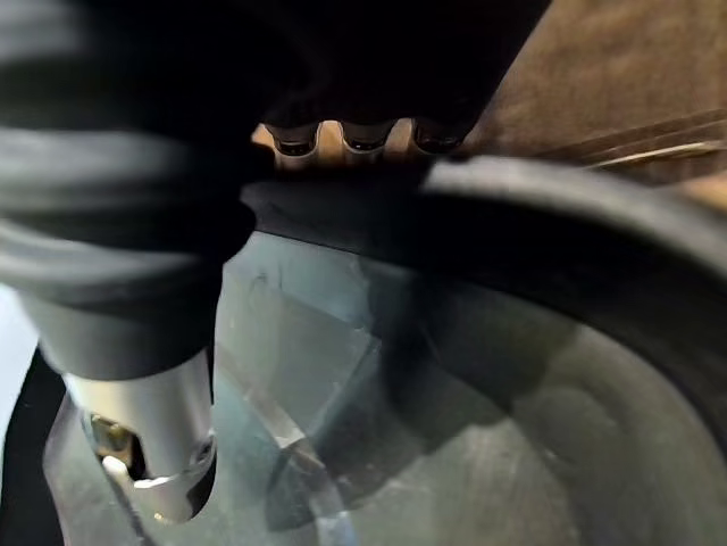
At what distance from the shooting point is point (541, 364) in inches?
3.91

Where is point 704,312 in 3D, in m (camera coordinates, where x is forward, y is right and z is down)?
(0.077, 0.077, 0.005)

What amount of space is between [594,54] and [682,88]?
26 millimetres

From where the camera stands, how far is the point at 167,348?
62 millimetres

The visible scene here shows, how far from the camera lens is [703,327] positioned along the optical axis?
0.077 m

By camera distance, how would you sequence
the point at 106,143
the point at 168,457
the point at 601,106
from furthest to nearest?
the point at 601,106 → the point at 168,457 → the point at 106,143

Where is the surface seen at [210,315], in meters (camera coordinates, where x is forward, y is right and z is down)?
(0.068, -0.026, 0.005)

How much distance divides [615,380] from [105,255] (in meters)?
0.111

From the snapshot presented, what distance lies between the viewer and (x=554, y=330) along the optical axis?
0.099 metres

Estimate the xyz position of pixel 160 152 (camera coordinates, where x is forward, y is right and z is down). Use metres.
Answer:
(0.047, -0.024, -0.018)

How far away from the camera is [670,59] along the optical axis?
0.098m

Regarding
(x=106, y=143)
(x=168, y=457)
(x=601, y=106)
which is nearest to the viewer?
(x=106, y=143)

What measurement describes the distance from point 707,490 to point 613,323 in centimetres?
3.9

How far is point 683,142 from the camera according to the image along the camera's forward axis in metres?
0.094

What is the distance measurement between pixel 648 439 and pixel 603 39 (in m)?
0.112

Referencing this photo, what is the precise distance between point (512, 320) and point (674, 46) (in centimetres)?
8.9

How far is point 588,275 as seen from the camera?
93mm

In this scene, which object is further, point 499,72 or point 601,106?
point 601,106

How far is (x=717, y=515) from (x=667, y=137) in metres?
0.092

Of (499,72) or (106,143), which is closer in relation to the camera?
(106,143)

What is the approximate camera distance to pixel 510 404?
10.3cm

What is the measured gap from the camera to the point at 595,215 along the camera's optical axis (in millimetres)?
90
